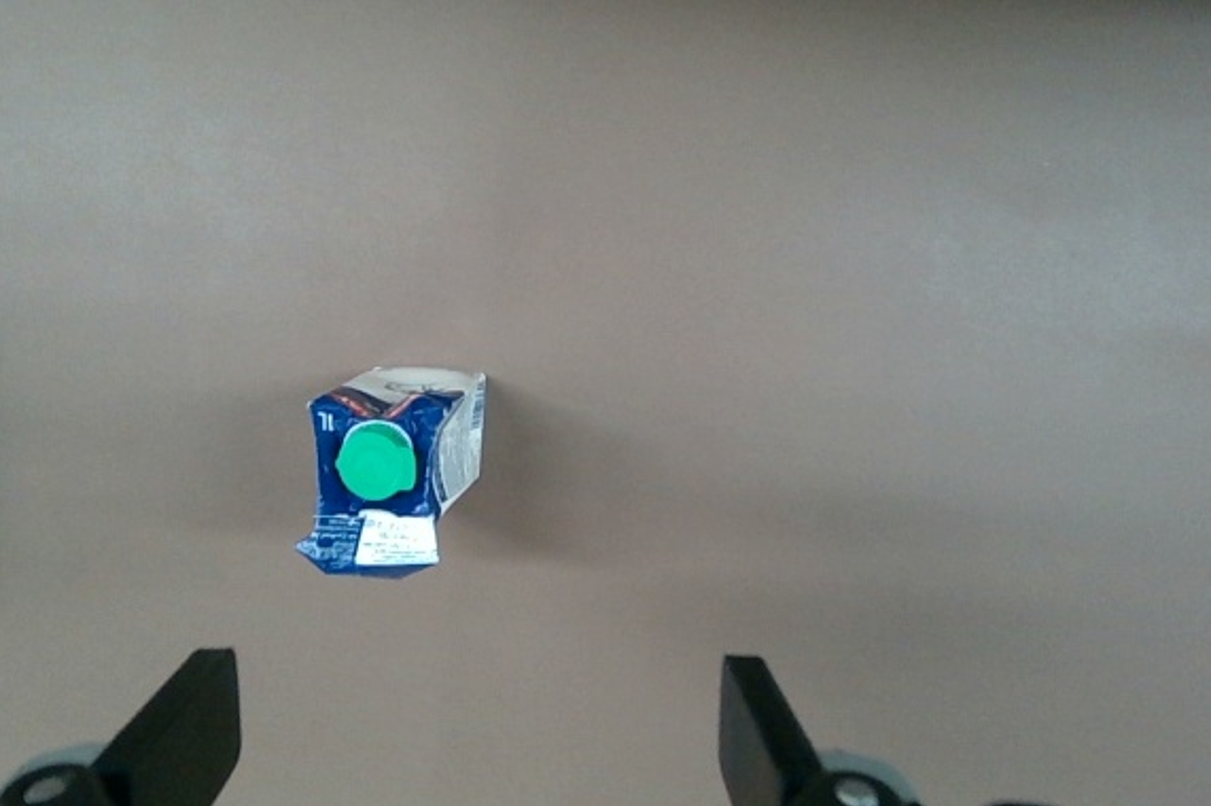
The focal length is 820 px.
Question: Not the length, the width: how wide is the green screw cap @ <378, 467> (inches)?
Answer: 1.3 inches

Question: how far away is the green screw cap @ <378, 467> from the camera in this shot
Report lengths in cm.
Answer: 34.5 centimetres

